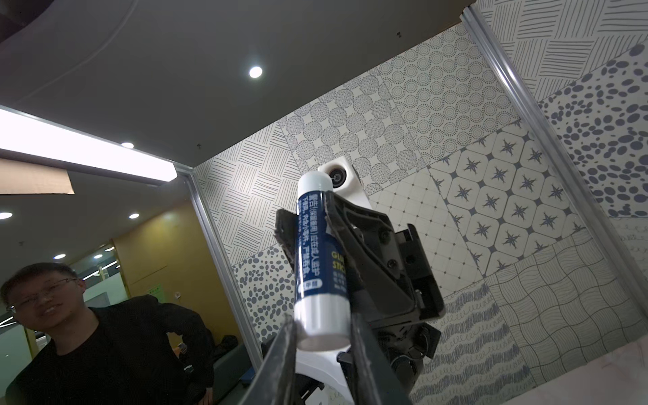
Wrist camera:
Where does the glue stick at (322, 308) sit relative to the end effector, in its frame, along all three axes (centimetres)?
right by 0.0 cm, up by 1.2 cm, back by 0.1 cm
